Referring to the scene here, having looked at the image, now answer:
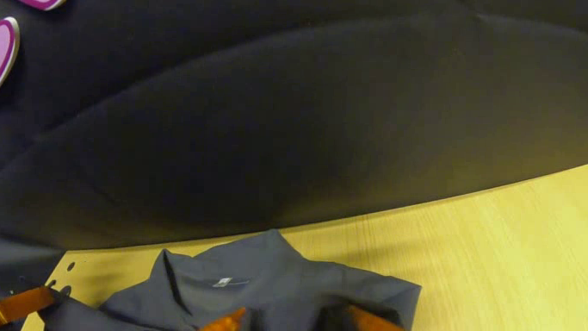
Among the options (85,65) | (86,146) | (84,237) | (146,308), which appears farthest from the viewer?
(84,237)

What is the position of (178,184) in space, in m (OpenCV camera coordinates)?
(-0.105, 0.018, 0.234)

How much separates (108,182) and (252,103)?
6.89 inches

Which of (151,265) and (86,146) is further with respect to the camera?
(151,265)

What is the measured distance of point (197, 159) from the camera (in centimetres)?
20.8

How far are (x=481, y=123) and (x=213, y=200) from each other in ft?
0.827

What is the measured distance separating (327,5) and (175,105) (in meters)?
0.116

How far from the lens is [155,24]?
0.392ft

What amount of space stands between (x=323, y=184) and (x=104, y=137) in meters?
0.191

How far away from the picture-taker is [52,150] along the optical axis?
18.3cm

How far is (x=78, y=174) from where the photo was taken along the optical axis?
0.700 feet

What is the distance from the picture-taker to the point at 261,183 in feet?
0.778

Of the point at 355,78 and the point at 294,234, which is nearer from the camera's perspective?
the point at 355,78

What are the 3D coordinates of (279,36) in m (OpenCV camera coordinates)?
(-0.007, -0.079, 0.134)

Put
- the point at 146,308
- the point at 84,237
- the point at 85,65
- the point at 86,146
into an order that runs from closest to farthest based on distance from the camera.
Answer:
the point at 85,65 < the point at 86,146 < the point at 146,308 < the point at 84,237

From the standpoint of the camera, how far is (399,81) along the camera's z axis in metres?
0.156

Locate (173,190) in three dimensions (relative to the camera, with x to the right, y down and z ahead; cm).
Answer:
(-11.3, 2.4, 24.0)

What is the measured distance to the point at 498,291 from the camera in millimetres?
156

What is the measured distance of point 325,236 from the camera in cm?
28.2

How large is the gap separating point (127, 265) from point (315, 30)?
428 millimetres

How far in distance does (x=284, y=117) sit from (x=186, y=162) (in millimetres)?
92

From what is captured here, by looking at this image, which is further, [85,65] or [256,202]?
[256,202]

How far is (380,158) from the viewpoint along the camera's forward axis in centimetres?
21.4
